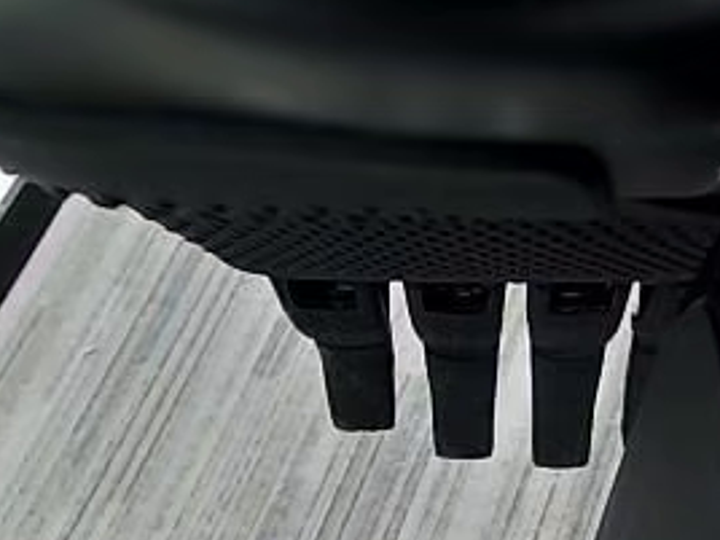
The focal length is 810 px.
what depth is the spot at (441,103) at
=> Around 5.8 cm.
need distance the spot at (699,388) to the spot at (705,312)
=> Around 0.7 cm.
Depth to the spot at (409,240), please.
=> Around 8.6 cm.
Could you estimate how far the spot at (646,323) is from the camera?
=> Around 11.7 cm.
